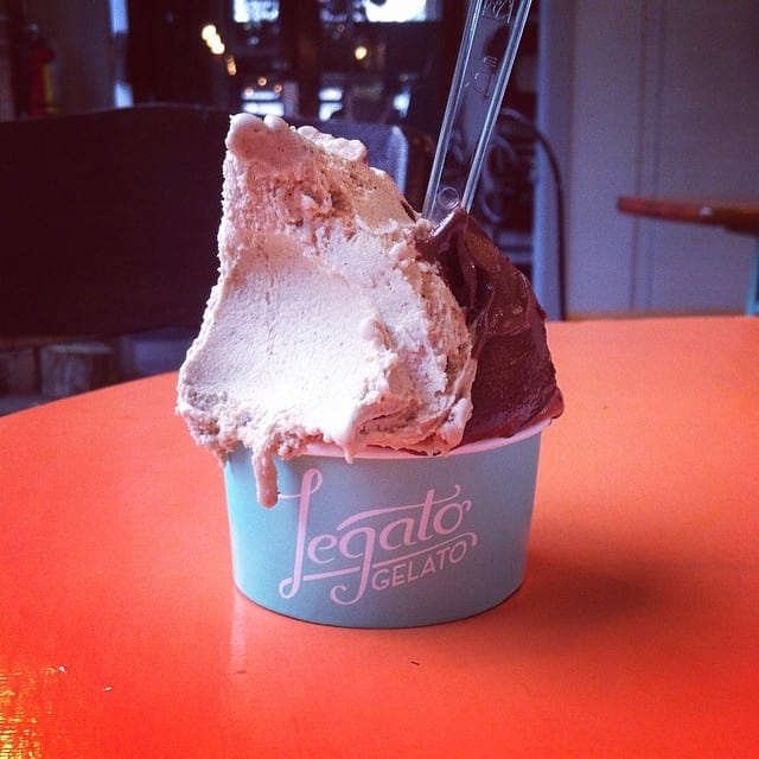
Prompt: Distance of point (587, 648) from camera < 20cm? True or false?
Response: False

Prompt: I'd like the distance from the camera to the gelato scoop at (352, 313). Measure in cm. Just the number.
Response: 36.9

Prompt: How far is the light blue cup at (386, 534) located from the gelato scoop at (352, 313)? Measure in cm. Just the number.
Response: 5.6

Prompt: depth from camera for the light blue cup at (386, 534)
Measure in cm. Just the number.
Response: 36.2

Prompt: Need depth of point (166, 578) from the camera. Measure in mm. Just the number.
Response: 391

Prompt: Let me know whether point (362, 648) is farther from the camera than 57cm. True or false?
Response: False

